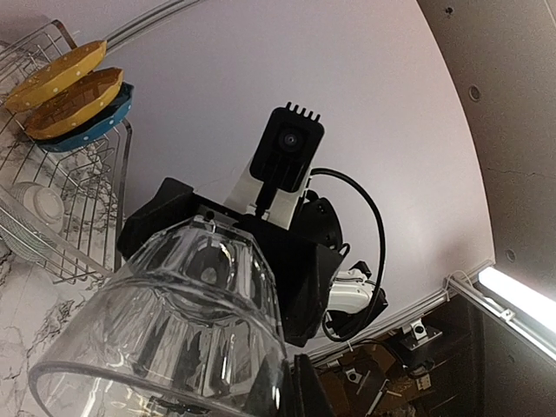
Find the depth of point column 320, row 267.

Approximately 15.8 cm.

Looking at this photo, is point column 325, row 97 or point column 462, row 86 farther from where the picture was taken?

Point column 462, row 86.

Camera-to-point column 80, row 207 range?

Approximately 46.5 cm.

How much more distant from the viewpoint is point column 446, row 340 than point column 95, row 108?

Approximately 34.8 cm.

Tell me the distance from the viewpoint to point column 30, row 268.

Approximately 29.3 cm.

